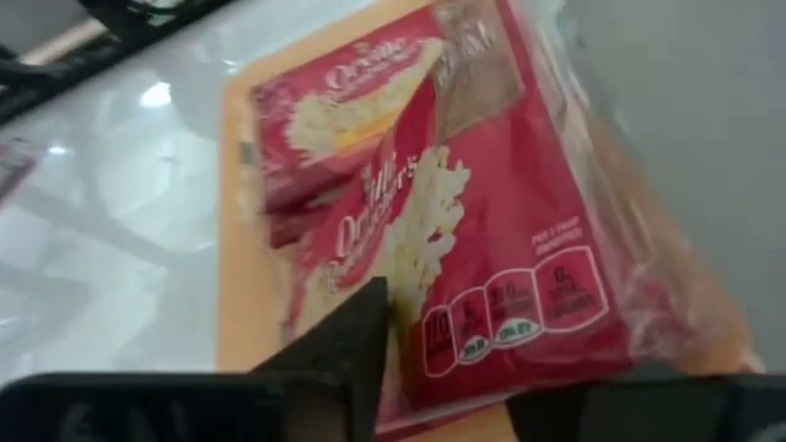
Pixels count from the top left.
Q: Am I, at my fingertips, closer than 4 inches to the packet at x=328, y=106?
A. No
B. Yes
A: A. No
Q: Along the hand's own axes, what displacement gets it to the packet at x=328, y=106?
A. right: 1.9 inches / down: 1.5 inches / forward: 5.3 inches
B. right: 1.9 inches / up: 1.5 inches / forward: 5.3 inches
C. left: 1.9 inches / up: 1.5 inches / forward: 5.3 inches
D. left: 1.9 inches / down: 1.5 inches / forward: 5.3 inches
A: C. left: 1.9 inches / up: 1.5 inches / forward: 5.3 inches
